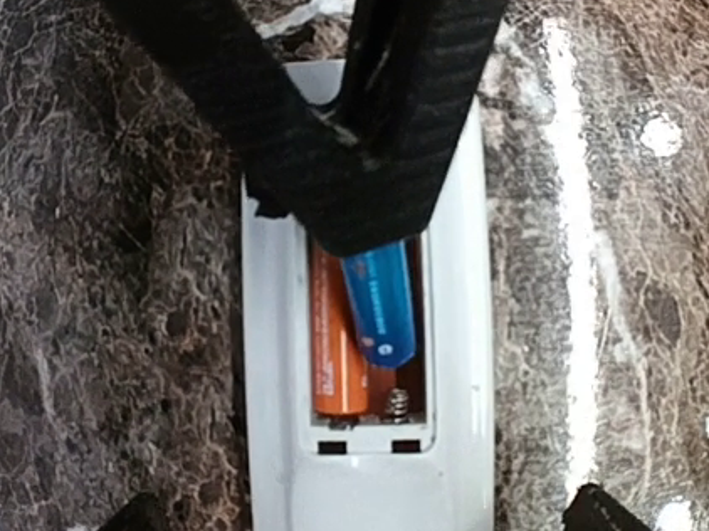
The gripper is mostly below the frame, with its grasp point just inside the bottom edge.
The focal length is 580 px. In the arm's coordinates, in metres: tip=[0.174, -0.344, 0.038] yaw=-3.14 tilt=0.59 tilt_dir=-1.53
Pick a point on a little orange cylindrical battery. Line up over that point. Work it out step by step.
Little orange cylindrical battery: pixel (341, 385)
Going straight down, the gripper lands at: (369, 515)
Error right in the picture ≈ -0.005 m
Error up in the picture ≈ 0.025 m
Picture right, in the arm's axes = (cos(yaw), sin(yaw)) = (cos(-3.14), sin(-3.14)) = (-1.000, -0.002)
Picture up, in the arm's axes = (-sin(yaw), cos(yaw)) = (0.002, -1.000)
Move = error right * picture right + error up * picture up = -0.005 * (-1.000, -0.002) + 0.025 * (0.002, -1.000) = (0.005, -0.025) m
New position = tip + move = (0.174, -0.344) + (0.005, -0.025) = (0.179, -0.369) m
Distance to move = sqrt(0.005^2 + (-0.025)^2) = 0.025 m
Already lined up (within 0.02 m)? 0.025 >= 0.02, so no
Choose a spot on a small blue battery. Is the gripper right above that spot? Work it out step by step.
Small blue battery: pixel (378, 276)
Going straight down, the gripper lands at: (369, 515)
Error right in the picture ≈ 0.002 m
Error up in the picture ≈ 0.044 m
Picture right, in the arm's axes = (cos(yaw), sin(yaw)) = (cos(-3.14), sin(-3.14)) = (-1.000, -0.002)
Picture up, in the arm's axes = (-sin(yaw), cos(yaw)) = (0.002, -1.000)
Move = error right * picture right + error up * picture up = 0.002 * (-1.000, -0.002) + 0.044 * (0.002, -1.000) = (-0.002, -0.044) m
New position = tip + move = (0.174, -0.344) + (-0.002, -0.044) = (0.172, -0.388) m
Distance to move = sqrt((-0.002)^2 + (-0.044)^2) = 0.044 m
Lined up (within 0.02 m)? 0.044 >= 0.02, so no
